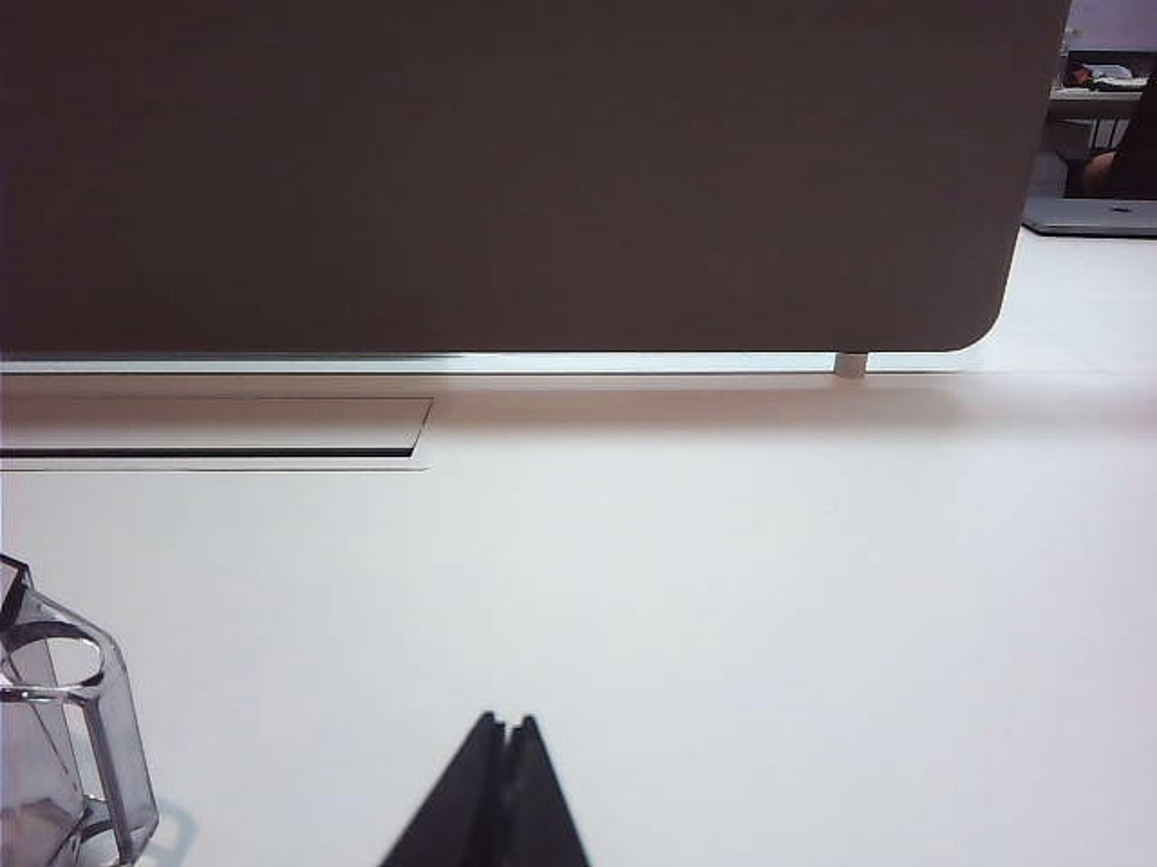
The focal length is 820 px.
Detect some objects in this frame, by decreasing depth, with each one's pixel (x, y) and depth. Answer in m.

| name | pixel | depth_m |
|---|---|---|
| gray laptop | [1044, 215] | 1.146 |
| dark brown desk divider | [203, 176] | 0.566 |
| clear glass mug | [73, 770] | 0.253 |

